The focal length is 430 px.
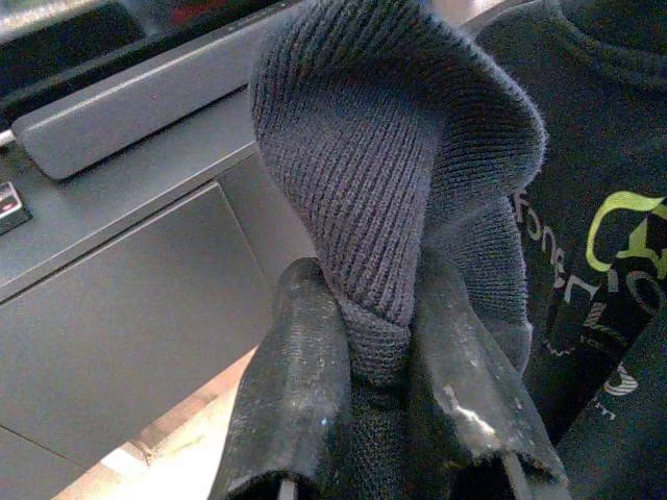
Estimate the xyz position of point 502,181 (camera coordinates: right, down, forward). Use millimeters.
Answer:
(33, -13, 83)

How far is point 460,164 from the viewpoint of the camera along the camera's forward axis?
8.1 cm

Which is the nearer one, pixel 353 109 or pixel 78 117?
pixel 353 109

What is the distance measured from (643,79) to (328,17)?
0.189 meters

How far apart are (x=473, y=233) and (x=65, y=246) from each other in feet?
1.647

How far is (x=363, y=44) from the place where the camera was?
65mm

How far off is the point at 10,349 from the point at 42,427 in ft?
0.484

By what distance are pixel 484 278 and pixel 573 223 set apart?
0.164 meters

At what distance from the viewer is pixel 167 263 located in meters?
0.537

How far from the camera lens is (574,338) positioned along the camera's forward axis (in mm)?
274

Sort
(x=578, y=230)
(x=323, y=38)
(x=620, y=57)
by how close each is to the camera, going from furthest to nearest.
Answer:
1. (x=578, y=230)
2. (x=620, y=57)
3. (x=323, y=38)

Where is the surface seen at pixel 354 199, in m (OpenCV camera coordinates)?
(0.003, -0.008, 0.067)

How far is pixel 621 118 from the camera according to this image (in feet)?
0.662

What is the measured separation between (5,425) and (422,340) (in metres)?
0.674

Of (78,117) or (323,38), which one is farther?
(78,117)

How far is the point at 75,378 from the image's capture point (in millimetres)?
552

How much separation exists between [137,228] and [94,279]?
0.260 ft

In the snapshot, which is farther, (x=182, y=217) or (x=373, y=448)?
(x=182, y=217)

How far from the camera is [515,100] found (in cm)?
7.0

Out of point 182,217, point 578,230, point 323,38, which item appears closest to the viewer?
point 323,38

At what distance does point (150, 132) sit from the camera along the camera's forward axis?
24.48 inches

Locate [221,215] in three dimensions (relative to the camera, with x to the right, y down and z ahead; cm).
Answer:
(-15.2, -4.4, 54.7)

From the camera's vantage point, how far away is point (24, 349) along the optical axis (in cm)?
49.4
